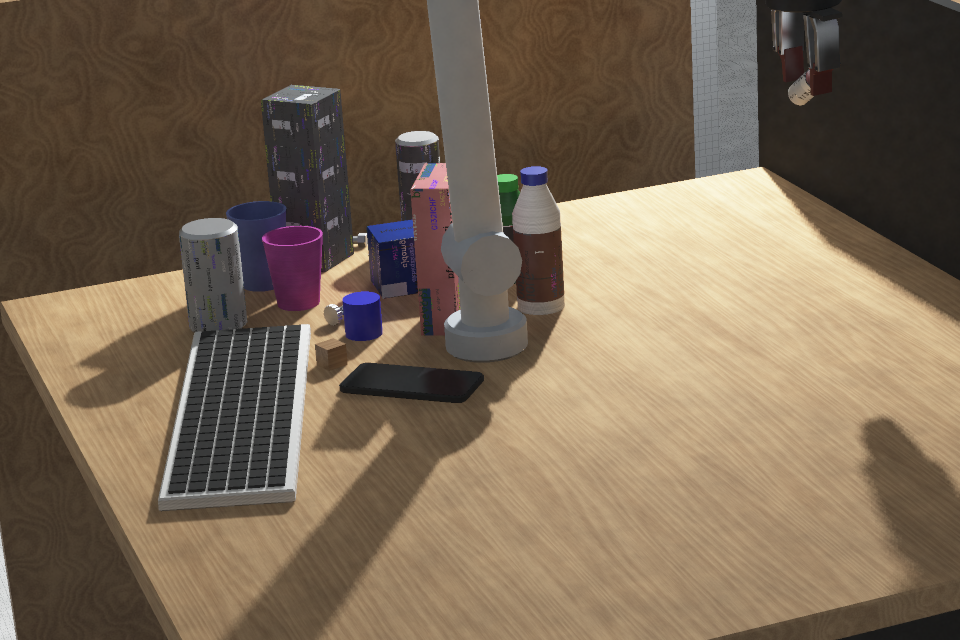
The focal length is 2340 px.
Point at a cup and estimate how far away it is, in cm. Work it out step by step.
Position in the image: (252, 242)
Endpoints: (256, 201), (256, 291)
Apparent size = 291 - 201 = 90 px
Actual size ≈ 11.0 cm
Depth = focal length · actual size / apparent size = 2340 · 11.0 / 90 = 286.0 cm
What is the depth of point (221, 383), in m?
2.466
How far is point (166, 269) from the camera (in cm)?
312.3
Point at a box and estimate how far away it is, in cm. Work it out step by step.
Position in the image: (310, 164)
Endpoints: (269, 181), (347, 175)
Apparent size = √((347 - 269)² + (181 - 175)²) = 78 px
Actual size ≈ 9.4 cm
Depth = focal length · actual size / apparent size = 2340 · 9.4 / 78 = 282.0 cm
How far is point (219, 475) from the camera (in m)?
2.251
